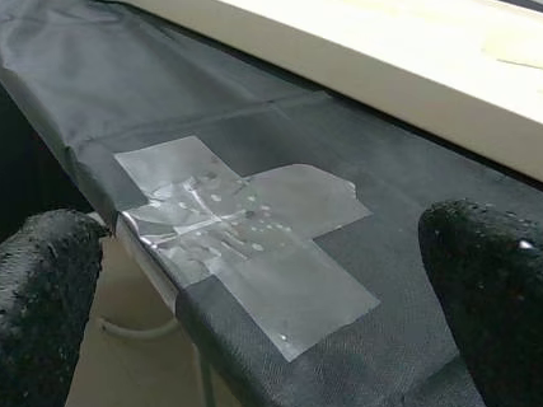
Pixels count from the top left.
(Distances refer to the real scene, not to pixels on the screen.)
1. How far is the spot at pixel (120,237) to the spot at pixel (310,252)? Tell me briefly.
Roughly 0.093 metres.
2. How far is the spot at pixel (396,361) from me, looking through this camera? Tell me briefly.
About 0.201 metres.
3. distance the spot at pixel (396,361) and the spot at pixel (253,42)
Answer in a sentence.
It comes to 0.323 metres.
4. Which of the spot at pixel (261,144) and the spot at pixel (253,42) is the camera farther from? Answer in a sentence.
My answer is the spot at pixel (253,42).
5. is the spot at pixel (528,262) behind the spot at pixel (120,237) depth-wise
No
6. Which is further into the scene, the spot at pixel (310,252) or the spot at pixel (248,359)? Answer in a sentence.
That's the spot at pixel (310,252).
